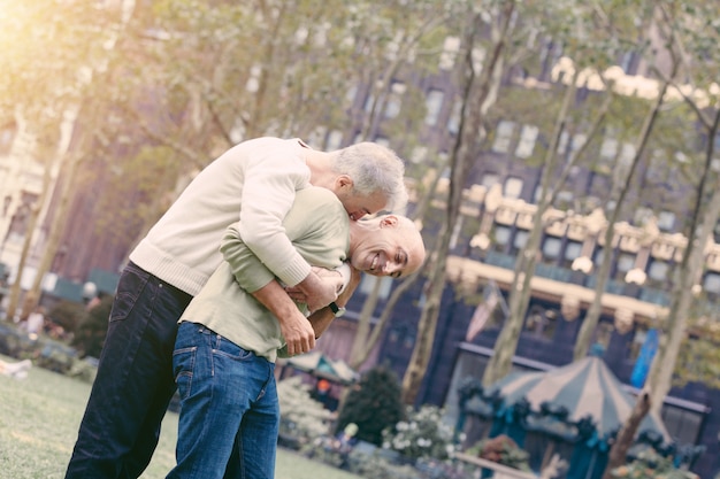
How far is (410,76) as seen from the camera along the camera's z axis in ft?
166

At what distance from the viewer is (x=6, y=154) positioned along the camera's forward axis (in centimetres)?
5250

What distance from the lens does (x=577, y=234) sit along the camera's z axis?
160ft

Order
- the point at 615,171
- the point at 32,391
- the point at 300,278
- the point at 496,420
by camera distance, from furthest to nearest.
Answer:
the point at 615,171 → the point at 496,420 → the point at 32,391 → the point at 300,278

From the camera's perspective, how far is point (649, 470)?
18641mm

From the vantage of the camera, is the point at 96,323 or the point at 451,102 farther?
the point at 451,102

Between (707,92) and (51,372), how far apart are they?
45.7 ft

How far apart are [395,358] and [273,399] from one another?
4508 centimetres

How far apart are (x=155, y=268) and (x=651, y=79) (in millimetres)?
46890

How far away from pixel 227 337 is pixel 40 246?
48.2 m

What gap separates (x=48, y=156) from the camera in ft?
109

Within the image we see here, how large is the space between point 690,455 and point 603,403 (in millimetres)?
2412

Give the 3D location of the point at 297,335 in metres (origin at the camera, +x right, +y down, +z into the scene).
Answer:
(-0.21, 0.32, 4.02)

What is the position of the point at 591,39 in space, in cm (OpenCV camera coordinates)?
(507, -438, 2675)

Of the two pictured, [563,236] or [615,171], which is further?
[563,236]

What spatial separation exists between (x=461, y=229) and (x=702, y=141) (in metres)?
10.1

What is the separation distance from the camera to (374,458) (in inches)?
768

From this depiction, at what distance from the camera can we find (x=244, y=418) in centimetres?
417

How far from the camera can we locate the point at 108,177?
170ft

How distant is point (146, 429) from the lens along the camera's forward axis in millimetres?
4508

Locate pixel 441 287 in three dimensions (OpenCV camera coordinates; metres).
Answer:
(1.74, 1.04, 26.30)

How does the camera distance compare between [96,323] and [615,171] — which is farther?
[615,171]

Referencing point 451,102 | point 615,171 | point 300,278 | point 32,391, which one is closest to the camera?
point 300,278
